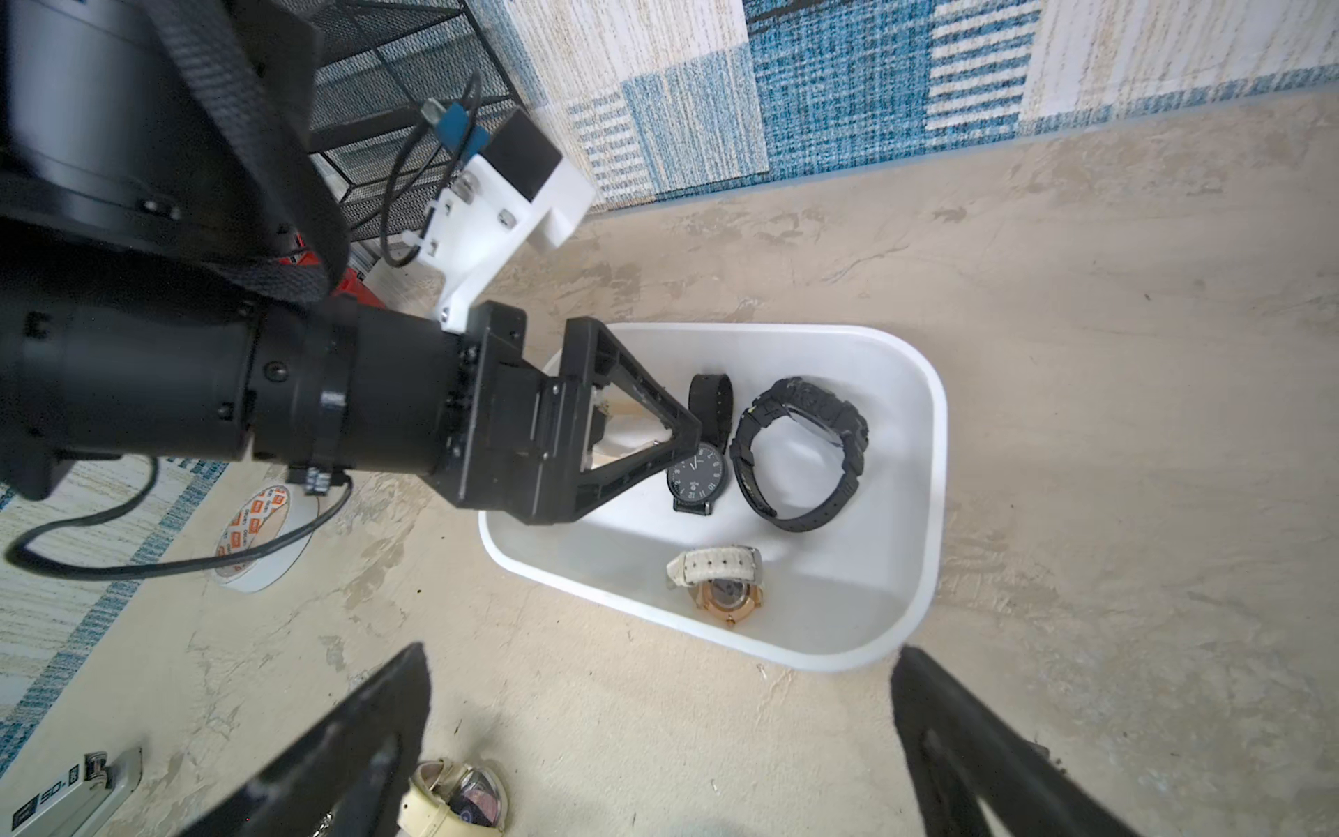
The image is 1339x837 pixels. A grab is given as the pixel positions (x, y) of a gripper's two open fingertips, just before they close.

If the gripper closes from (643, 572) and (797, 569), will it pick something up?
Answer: Yes

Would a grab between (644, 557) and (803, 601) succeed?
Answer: Yes

